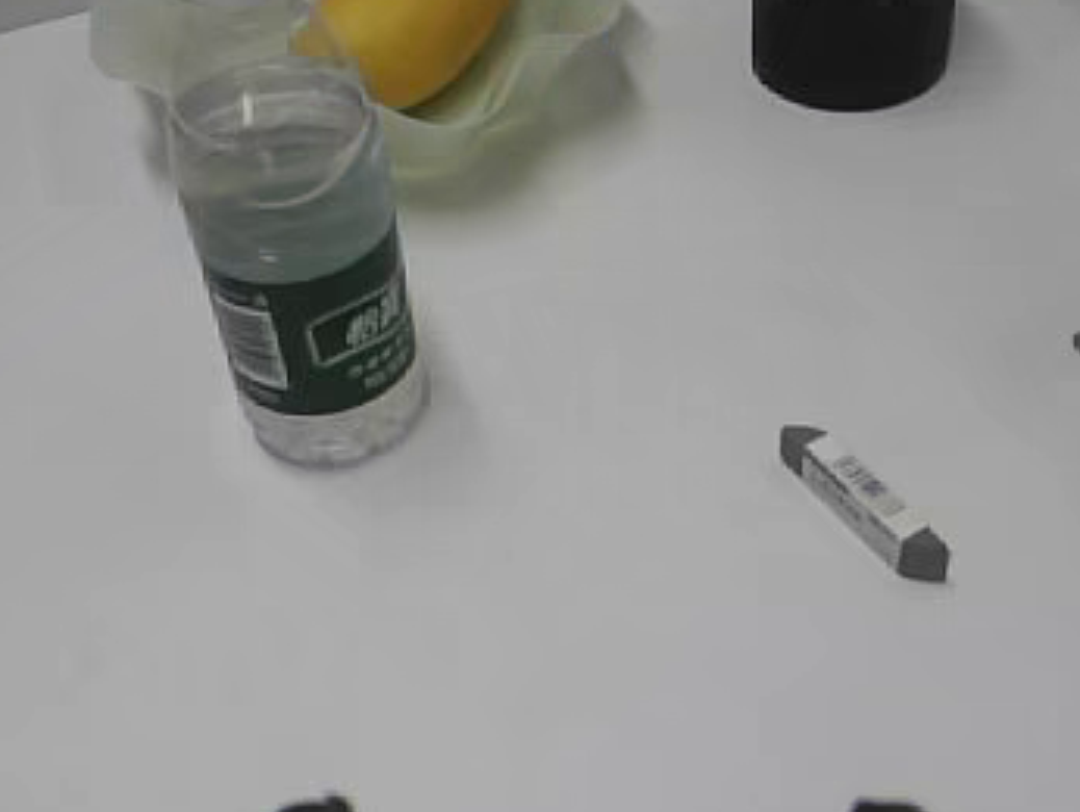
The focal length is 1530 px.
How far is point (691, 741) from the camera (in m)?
0.406
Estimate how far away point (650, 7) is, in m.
0.651
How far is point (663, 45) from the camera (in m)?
0.630
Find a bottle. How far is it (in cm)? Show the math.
Location: (279, 148)
Edge pixels: (178, 195), (381, 144)
Size in pixels = sqrt((381 - 178)^2 + (195 - 144)^2) = 209 px
Physical size: about 5.7 cm
Distance = focal length * physical size / size in pixels = 1530 * 5.7 / 209 = 41.7 cm
